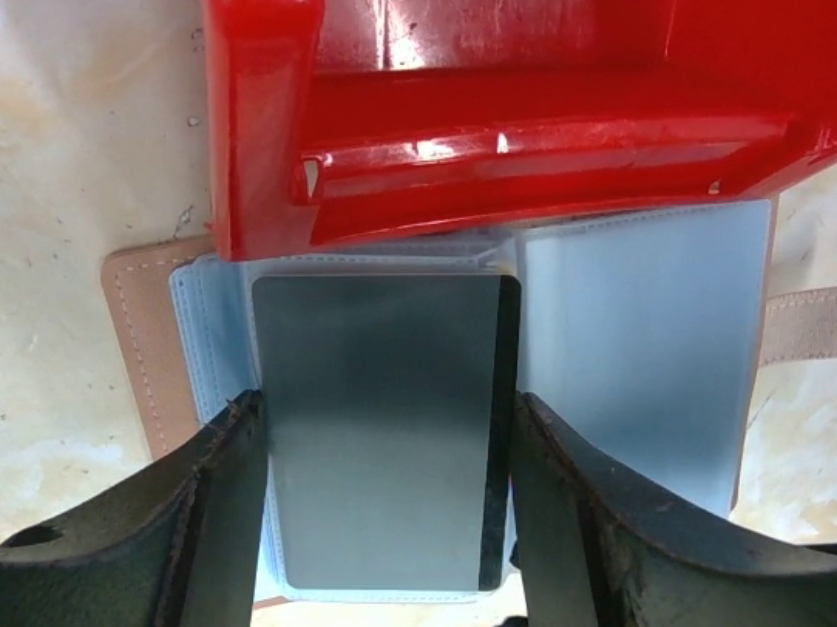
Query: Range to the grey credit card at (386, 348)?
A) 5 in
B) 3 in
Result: A) 5 in
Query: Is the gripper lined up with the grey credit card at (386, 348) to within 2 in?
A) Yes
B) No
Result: A) Yes
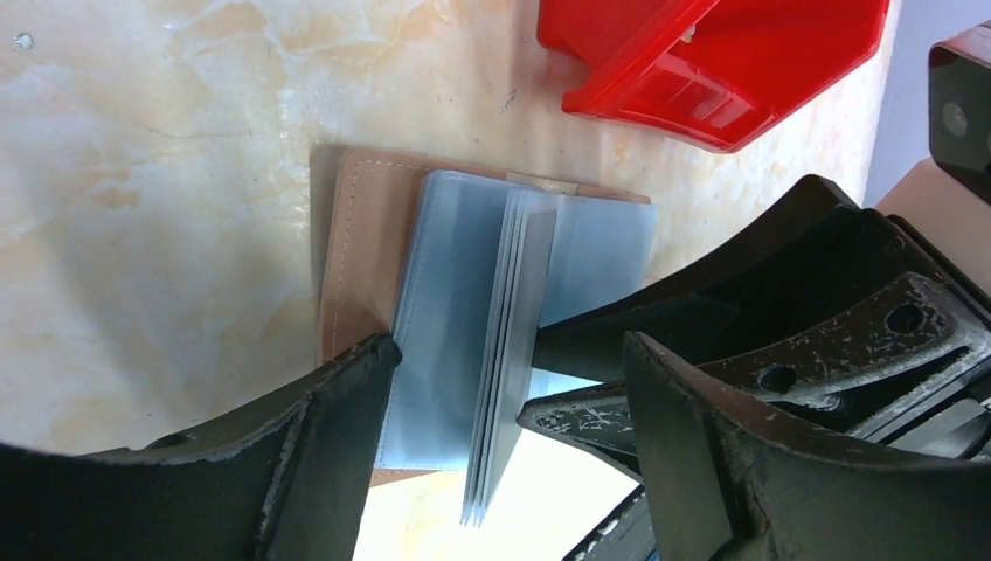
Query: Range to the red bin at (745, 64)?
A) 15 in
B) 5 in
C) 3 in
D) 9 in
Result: D) 9 in
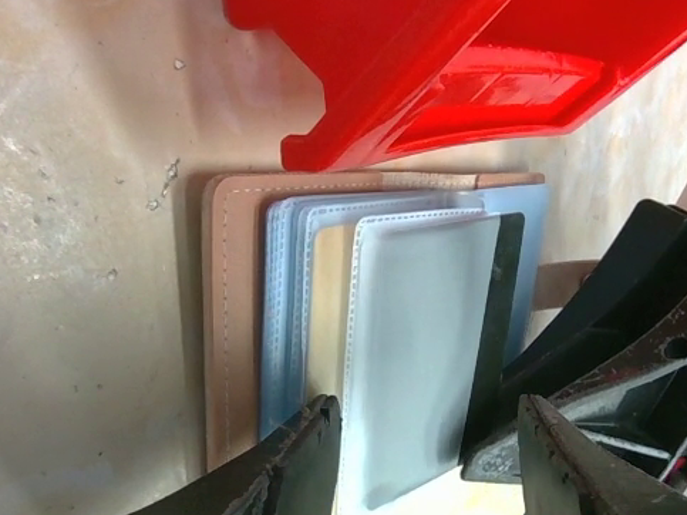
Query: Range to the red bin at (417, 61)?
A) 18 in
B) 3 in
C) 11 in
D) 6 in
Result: B) 3 in
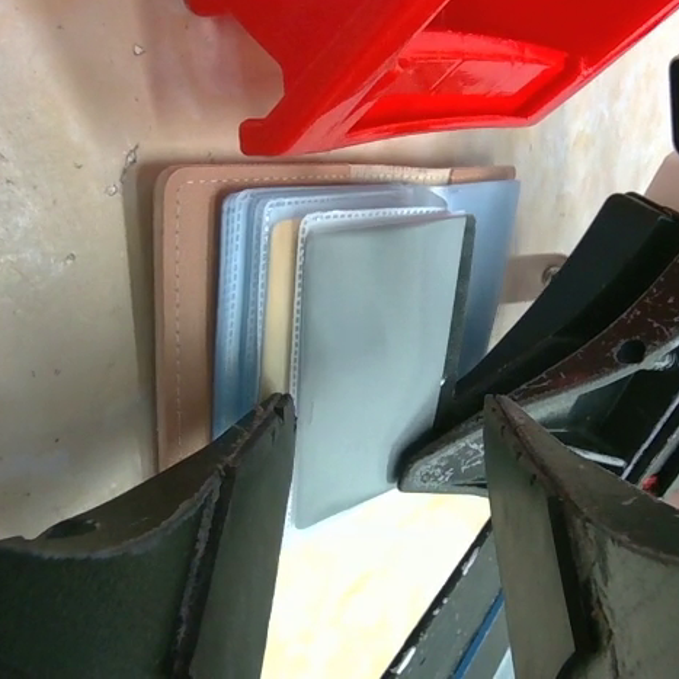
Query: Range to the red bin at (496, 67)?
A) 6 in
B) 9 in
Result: A) 6 in
